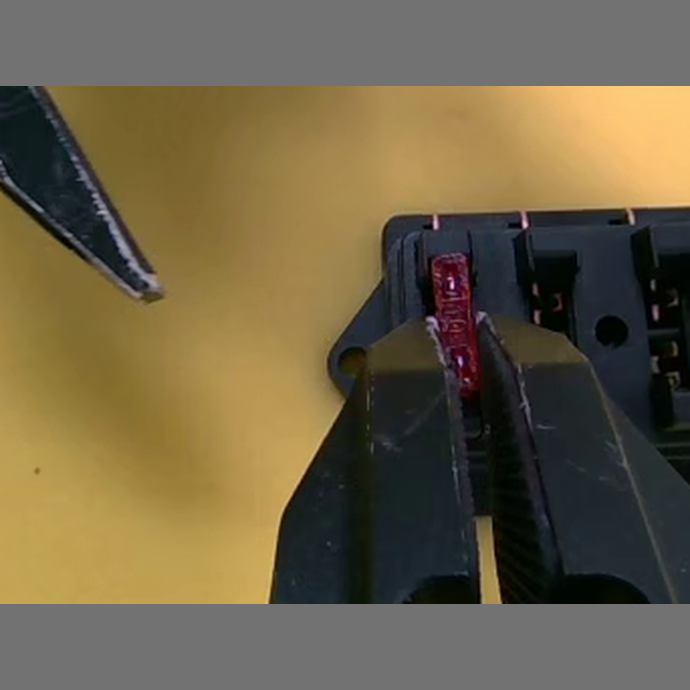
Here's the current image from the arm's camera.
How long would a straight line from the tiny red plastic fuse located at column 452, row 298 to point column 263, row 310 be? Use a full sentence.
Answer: Measured point to point, the tiny red plastic fuse located at column 452, row 298 and point column 263, row 310 are 3.3cm apart.
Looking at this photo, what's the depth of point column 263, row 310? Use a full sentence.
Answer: Point column 263, row 310 has a depth from the camera of 13.2cm.
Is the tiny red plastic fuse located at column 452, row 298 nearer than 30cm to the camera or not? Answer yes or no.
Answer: Yes
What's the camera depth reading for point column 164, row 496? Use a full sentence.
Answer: From where the picture was taken, point column 164, row 496 is about 12.3cm away.
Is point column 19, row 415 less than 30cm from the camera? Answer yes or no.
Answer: Yes
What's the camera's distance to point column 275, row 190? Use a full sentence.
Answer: The depth at point column 275, row 190 is 13.8cm.
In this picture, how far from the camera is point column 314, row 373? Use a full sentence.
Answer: The distance from the camera to point column 314, row 373 is 13.1cm.
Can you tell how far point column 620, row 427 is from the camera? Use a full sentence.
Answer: Point column 620, row 427 has a depth from the camera of 7.2cm.
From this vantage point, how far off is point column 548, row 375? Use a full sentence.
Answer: The image puts point column 548, row 375 at a depth of 7.9cm.
